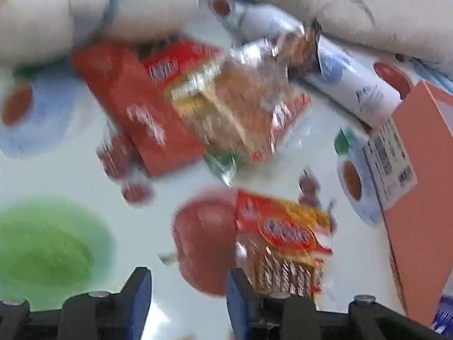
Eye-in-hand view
- If the plush toy at pixel (86, 0) and the red-and-yellow snack packet at pixel (282, 245) were both pushed leftward across the camera's view, which of the red-and-yellow snack packet at pixel (282, 245) or the plush toy at pixel (86, 0) would be in the lead?
A) the red-and-yellow snack packet
B) the plush toy
- B
- Which direction should the plush toy at pixel (86, 0) be nudged, left or right, to bring it sideways toward the red-and-yellow snack packet at pixel (282, 245) in the picture?
A) right
B) left
- A
